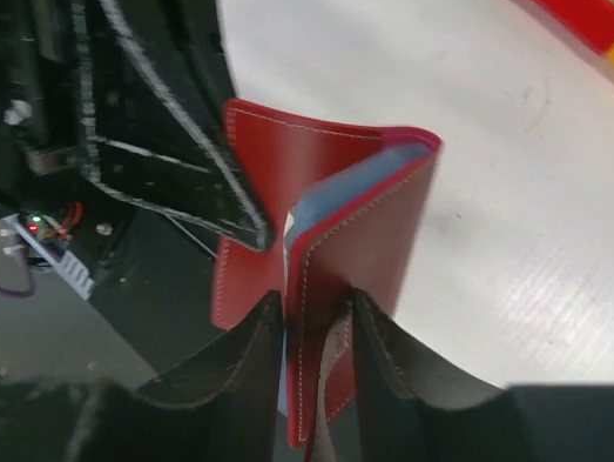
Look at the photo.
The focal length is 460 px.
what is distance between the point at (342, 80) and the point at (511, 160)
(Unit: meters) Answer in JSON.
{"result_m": 0.162}
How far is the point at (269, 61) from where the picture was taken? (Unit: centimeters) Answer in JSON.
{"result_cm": 44.1}
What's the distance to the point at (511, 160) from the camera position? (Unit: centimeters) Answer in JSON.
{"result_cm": 35.8}
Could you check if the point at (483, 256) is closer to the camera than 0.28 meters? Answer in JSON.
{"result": false}
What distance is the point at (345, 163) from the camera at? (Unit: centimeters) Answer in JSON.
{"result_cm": 15.6}
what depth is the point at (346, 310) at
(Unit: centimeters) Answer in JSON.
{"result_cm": 14.9}
